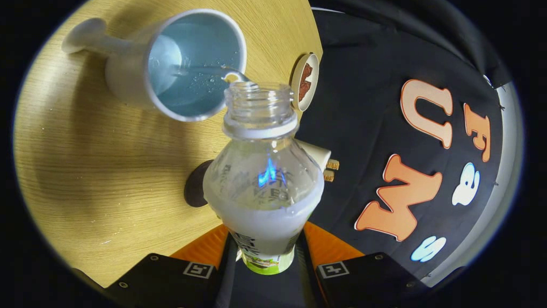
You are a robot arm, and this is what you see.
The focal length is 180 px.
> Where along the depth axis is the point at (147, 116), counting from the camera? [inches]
5.9
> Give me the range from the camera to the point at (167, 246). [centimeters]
23.5
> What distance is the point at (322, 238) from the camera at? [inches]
4.2
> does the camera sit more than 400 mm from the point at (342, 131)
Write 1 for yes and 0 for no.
1
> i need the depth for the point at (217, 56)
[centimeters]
12.5
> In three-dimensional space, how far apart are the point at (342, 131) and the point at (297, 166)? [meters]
0.632
